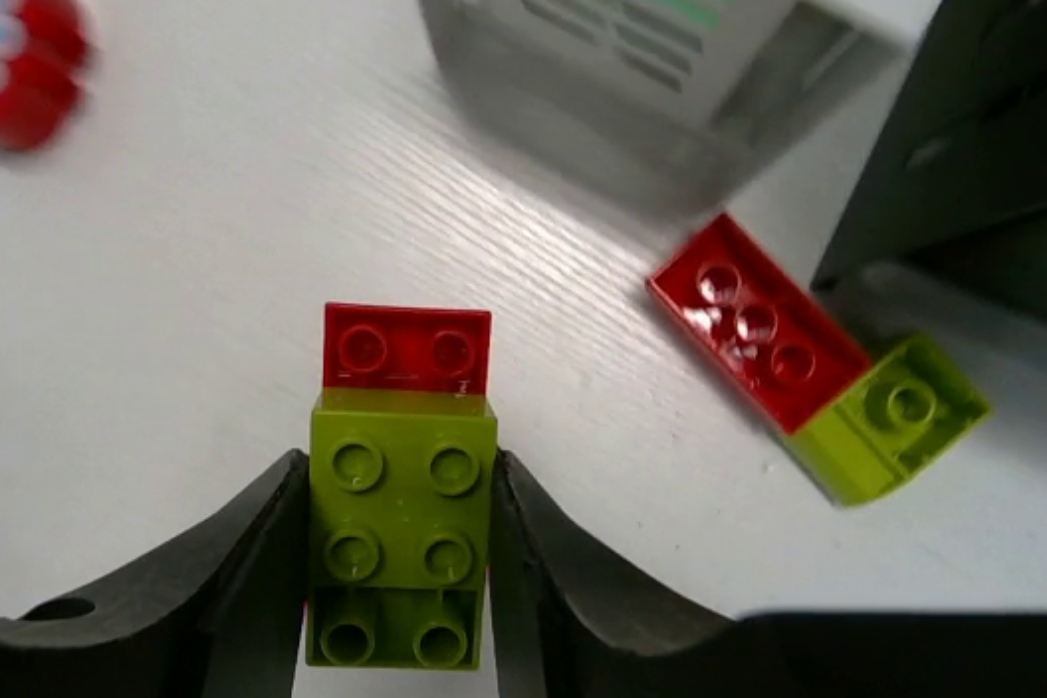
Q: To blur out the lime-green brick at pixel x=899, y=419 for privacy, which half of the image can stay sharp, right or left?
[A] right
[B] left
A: [B]
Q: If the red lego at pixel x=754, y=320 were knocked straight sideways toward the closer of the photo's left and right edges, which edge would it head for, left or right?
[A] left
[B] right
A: [B]
